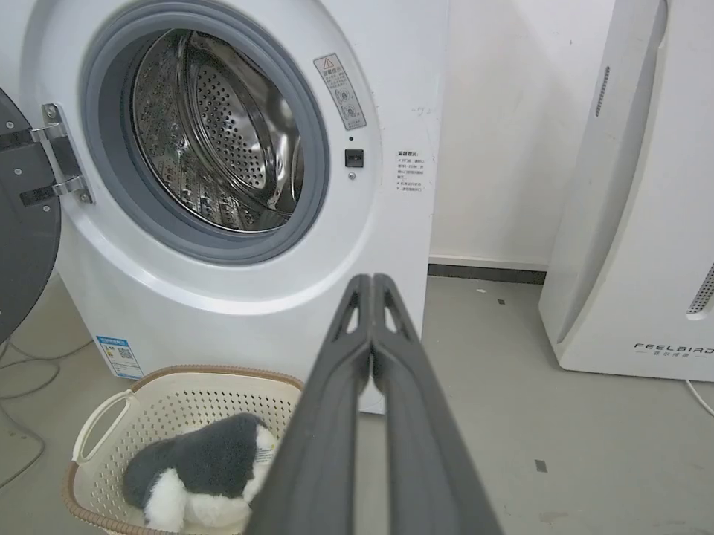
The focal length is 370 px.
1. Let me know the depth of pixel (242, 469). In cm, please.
47.8
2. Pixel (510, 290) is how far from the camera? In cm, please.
100.1
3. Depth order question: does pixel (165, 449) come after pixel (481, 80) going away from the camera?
No.
